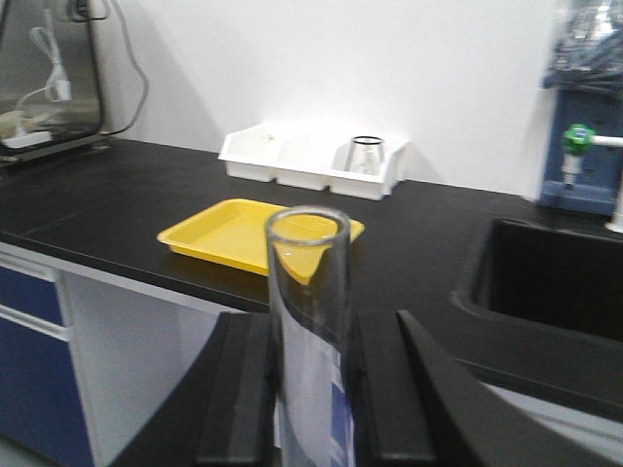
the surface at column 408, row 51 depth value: 1.242 m.
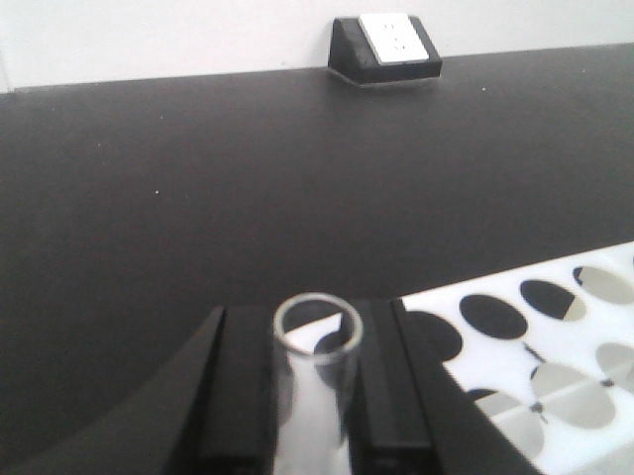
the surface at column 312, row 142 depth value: 0.506 m.
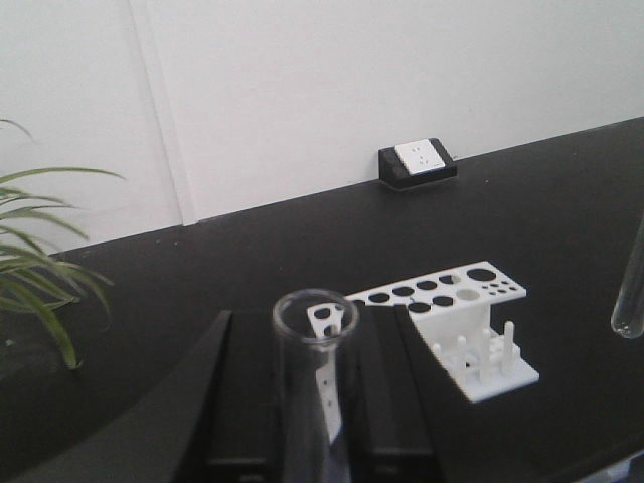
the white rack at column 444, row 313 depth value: 0.491 m.
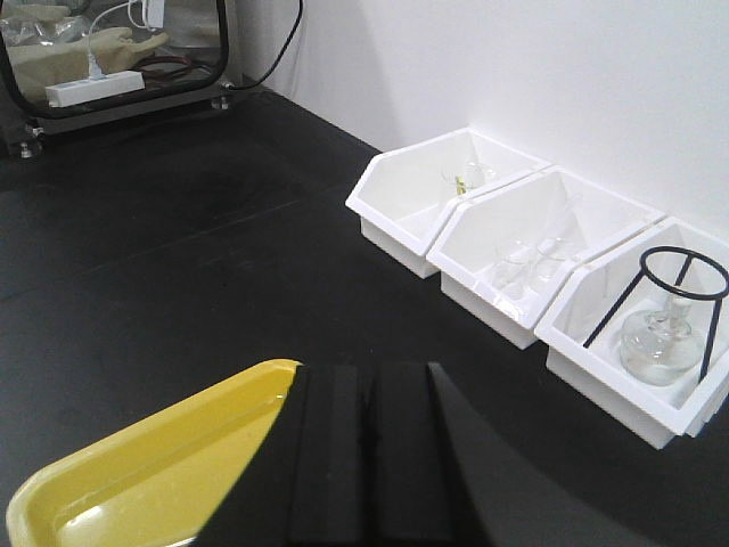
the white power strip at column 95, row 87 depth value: 1.030 m.
